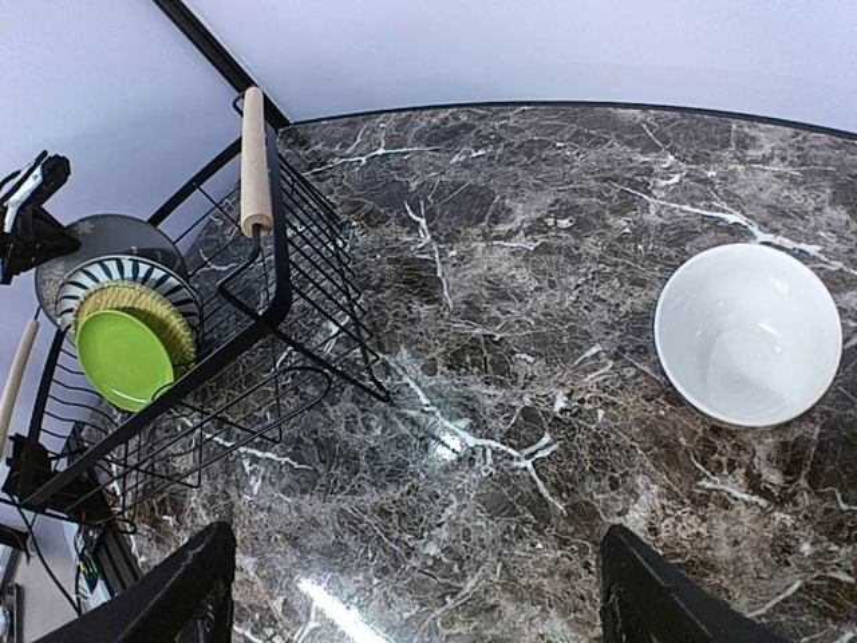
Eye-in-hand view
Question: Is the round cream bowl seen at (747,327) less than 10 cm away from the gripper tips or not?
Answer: No

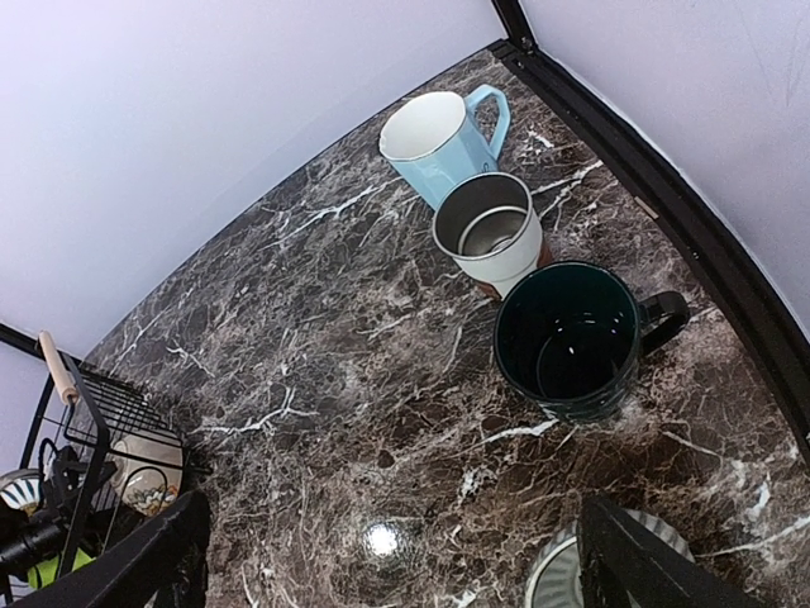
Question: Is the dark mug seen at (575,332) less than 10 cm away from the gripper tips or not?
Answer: No

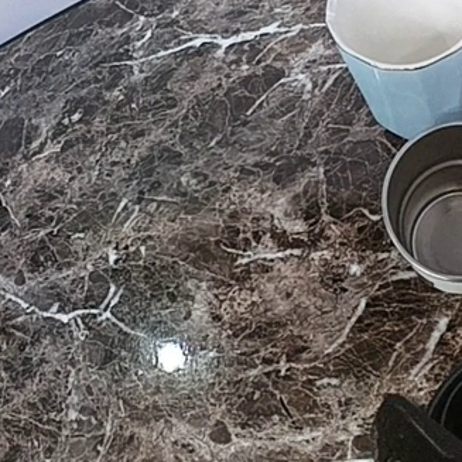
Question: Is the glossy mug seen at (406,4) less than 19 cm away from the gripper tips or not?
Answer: No

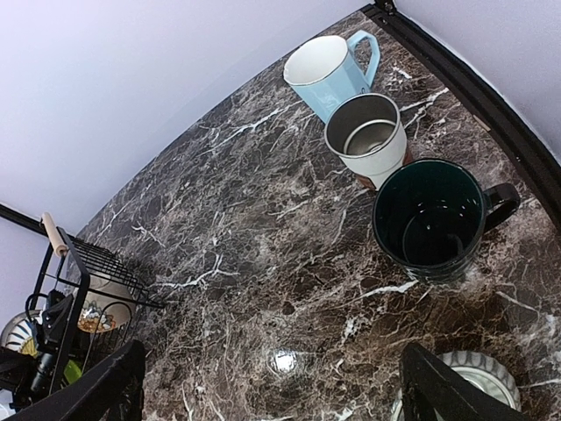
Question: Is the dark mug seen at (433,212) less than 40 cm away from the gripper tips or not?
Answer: Yes

